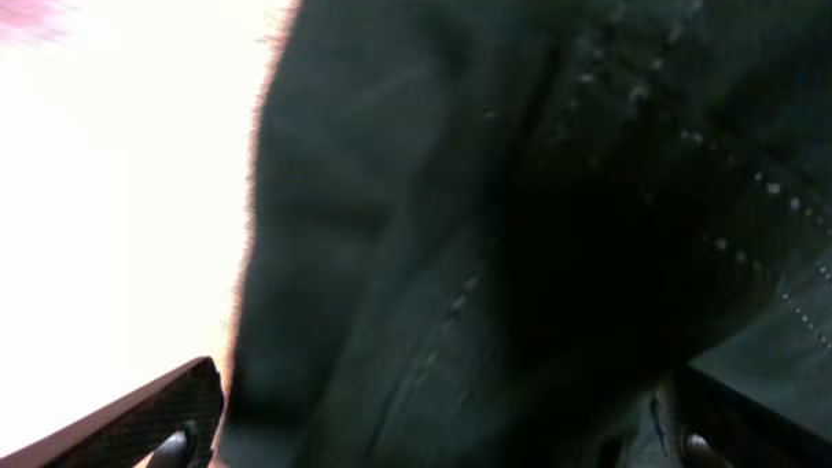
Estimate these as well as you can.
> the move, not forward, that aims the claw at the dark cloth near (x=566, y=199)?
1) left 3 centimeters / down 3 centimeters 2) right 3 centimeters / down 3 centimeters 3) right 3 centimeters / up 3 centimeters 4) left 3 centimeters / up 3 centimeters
3
